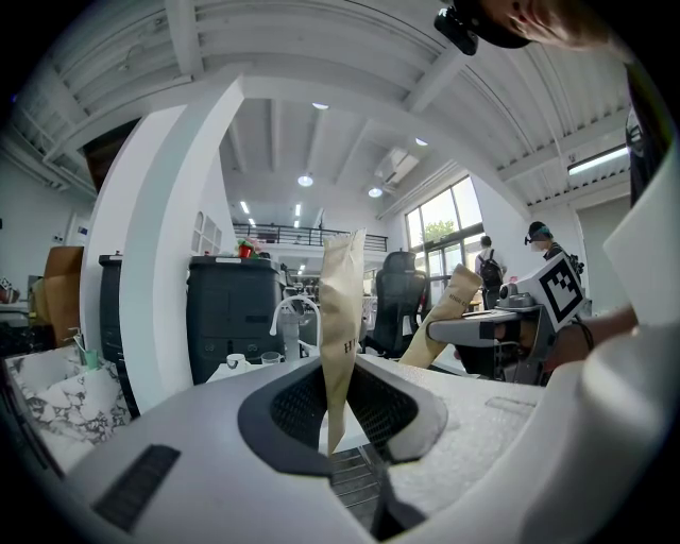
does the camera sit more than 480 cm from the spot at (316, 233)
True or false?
true
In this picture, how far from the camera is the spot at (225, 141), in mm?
The depth of the spot at (225, 141) is 3642 mm.
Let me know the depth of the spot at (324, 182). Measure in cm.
The spot at (324, 182) lies at roughly 602.5 cm from the camera.
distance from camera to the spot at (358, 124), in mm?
The spot at (358, 124) lies at roughly 3700 mm from the camera.
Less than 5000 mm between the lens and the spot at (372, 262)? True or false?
false
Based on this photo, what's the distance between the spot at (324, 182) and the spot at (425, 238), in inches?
The direct distance between the spot at (324, 182) and the spot at (425, 238) works out to 180.7 in.
